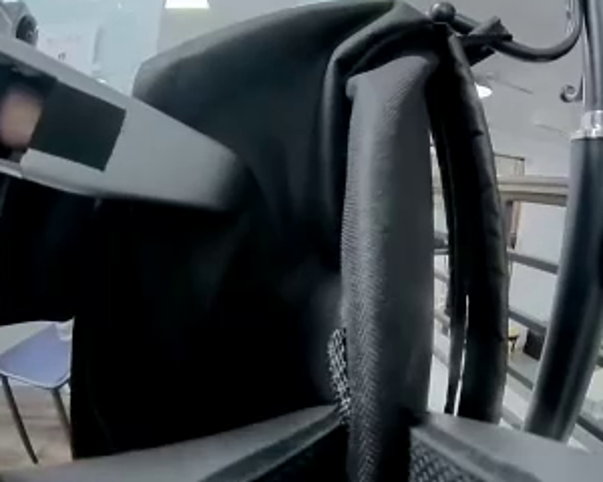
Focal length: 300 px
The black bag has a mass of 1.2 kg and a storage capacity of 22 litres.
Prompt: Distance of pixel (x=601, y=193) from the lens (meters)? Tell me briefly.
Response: Maybe 0.145 metres.

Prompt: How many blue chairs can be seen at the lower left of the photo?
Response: One blue chair.

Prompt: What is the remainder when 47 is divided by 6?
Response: 5

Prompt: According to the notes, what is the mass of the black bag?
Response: The black bag has a mass of 1.2 kg.

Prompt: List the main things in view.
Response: A black bag with straps, a dark pole with a hook, a blue seat, metal rails and gripper parts.

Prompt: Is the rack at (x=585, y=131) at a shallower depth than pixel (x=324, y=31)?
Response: No.

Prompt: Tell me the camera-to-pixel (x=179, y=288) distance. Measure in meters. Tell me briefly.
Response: Roughly 0.131 metres from the viewpoint.

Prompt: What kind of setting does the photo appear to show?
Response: It shows an indoor room with pale walls and ceiling lights.

